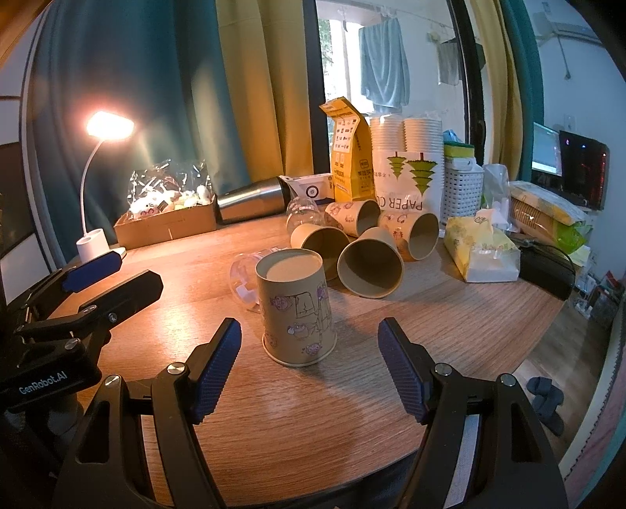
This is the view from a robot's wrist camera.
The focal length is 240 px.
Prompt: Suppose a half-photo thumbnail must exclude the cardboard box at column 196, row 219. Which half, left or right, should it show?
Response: right

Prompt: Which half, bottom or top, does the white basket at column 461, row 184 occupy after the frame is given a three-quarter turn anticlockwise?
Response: bottom

